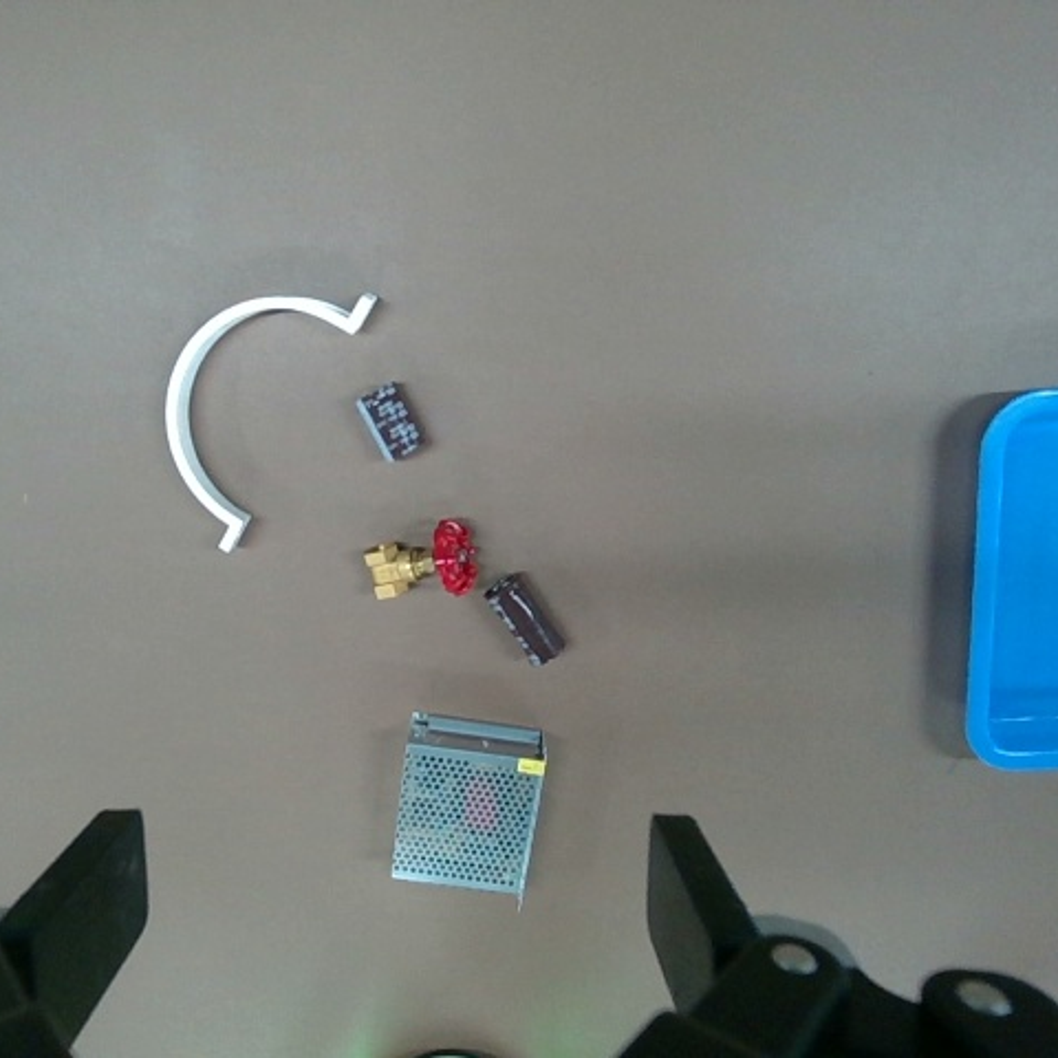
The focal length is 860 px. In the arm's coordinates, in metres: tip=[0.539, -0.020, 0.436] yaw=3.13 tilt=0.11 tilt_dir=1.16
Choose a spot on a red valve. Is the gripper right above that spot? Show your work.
Red valve: pixel (455, 552)
Going straight down, the gripper lands at: (462, 509)
Gap right in the image ≈ -0.004 m
Gap up in the image ≈ -0.021 m
Image right, in the arm's axes = (cos(yaw), sin(yaw)) = (cos(3.13), sin(3.13)) = (-1.000, 0.012)
Image up, in the arm's axes = (-sin(yaw), cos(yaw)) = (-0.012, -1.000)
Move = gap right × image right + gap up × image up = -0.004 × (-1.000, 0.012) + (-0.021) × (-0.012, -1.000) = (0.004, 0.021) m
Goal = tip + move = (0.539, -0.020) + (0.004, 0.021) = (0.543, 0.001) m
Length of the move = √(0.004² + 0.021²) = 0.021 m
Lined up (within 0.02 m)? 0.021 ≥ 0.02, so no
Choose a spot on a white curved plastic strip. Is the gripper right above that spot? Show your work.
White curved plastic strip: pixel (347, 320)
Going straight down, the gripper lands at: (462, 509)
Gap right in the image ≈ -0.071 m
Gap up in the image ≈ 0.128 m
Image right, in the arm's axes = (cos(yaw), sin(yaw)) = (cos(3.13), sin(3.13)) = (-1.000, 0.012)
Image up, in the arm's axes = (-sin(yaw), cos(yaw)) = (-0.012, -1.000)
Move = gap right × image right + gap up × image up = -0.071 × (-1.000, 0.012) + 0.128 × (-0.012, -1.000) = (0.069, -0.129) m
Goal = tip + move = (0.539, -0.020) + (0.069, -0.129) = (0.608, -0.149) m
Length of the move = √(0.069² + (-0.129)²) = 0.146 m
Lined up (within 0.02 m)? 0.146 ≥ 0.02, so no
